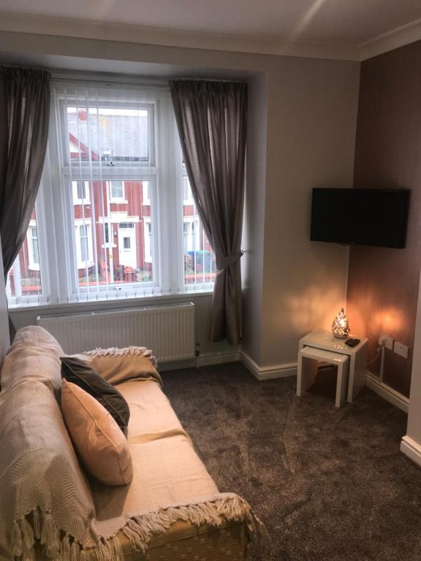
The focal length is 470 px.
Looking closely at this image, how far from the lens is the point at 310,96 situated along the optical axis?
139 inches

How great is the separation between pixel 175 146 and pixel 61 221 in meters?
1.07

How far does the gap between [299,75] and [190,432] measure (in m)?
2.68

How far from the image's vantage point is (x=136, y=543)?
1.47m

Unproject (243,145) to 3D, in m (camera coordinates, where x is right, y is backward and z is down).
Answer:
(0.26, -3.78, -1.09)

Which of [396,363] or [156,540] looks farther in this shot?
[396,363]

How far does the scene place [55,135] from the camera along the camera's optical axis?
342cm

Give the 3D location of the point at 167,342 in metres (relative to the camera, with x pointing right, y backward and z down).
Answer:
(-0.36, -3.89, 0.52)

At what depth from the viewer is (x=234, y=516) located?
1594 mm

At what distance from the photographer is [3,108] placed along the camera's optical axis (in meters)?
3.18

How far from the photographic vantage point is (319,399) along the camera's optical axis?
3525 millimetres

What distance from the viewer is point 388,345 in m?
3.48

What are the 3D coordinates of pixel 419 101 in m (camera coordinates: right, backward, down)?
(1.37, -3.06, -1.18)

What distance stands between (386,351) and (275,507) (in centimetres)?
166

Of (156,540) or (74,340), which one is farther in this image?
(74,340)

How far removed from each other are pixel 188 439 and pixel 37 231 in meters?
2.08

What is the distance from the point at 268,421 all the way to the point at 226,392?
519mm

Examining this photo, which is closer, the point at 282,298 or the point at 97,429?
the point at 97,429

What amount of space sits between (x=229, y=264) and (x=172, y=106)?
134 cm

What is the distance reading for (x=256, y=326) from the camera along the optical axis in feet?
12.8

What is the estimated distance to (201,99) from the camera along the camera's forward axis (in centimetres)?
362
